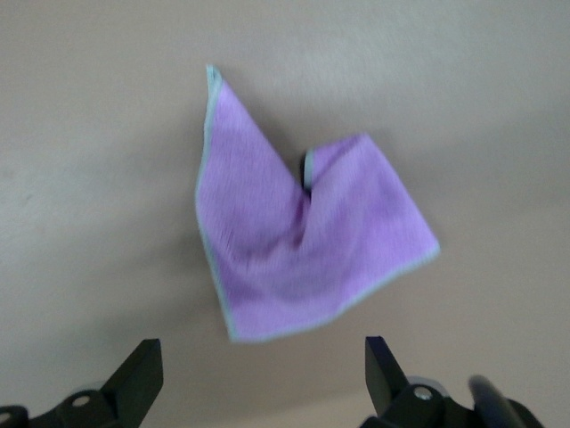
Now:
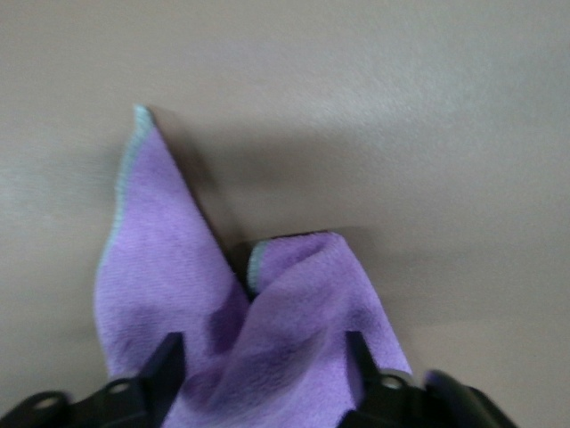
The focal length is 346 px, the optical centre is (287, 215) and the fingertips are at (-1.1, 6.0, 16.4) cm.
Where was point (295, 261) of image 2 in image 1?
[336, 157]
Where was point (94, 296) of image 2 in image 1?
[199, 208]
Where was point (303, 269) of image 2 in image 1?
[344, 161]
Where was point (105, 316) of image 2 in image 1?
[210, 220]
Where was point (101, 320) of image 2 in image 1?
[208, 223]
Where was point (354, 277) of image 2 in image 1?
[379, 163]
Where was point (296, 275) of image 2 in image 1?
[339, 166]
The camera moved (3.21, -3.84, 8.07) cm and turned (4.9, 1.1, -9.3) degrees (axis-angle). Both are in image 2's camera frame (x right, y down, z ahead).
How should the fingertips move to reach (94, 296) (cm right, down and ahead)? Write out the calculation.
In image 1: (199, 208)
Lens distortion: small
Without the rotation = (199, 208) rotated by (-4.9, -1.1, 9.3) degrees = (192, 223)
Parallax in x = 192 - 94 = 98 px
Pixels from centre = 192 - 287 = -95 px
Depth = (focal length * move right - pixels from centre * move ahead) / parallax = (346 * 3.21 - (-95) * 8.07) / 98 = (1110.66 - (-766.65)) / 98 = 1877.31 / 98 = 19.2 cm
Right of the camera = (x - centre x) * depth / focal length = (94 - 287) * 19.2 / 346 = -10.7 cm
Down from the camera = (y - centre y) * depth / focal length = (296 - 215) * 19.2 / 346 = 4.5 cm
From the fingertips = (right, down, depth) - fingertips = (-10.7, 4.5, 19.2) - (-1.1, 6.0, 16.4) = (-9.6, -1.5, 2.8) cm
Would closing now pinch that exact spot? no
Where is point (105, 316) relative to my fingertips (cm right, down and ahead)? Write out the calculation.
In image 1: (210, 220)
Lens distortion: small
Without the rotation = (210, 220) rotated by (-4.9, -1.1, 9.3) degrees = (201, 236)
Parallax in x = 201 - 105 = 96 px
Pixels from centre = 201 - 287 = -86 px
Depth = (focal length * move right - pixels from centre * move ahead) / parallax = (346 * 3.21 - (-86) * 8.07) / 96 = (1110.66 - (-694.02)) / 96 = 1804.68 / 96 = 18.8 cm
Right of the camera ~ -10.0 cm
Down from the camera ~ 5.6 cm
From the fingertips = (right, down, depth) - fingertips = (-10.0, 5.6, 18.8) - (-1.1, 6.0, 16.4) = (-8.9, -0.4, 2.4) cm
Would closing now pinch that exact spot? no
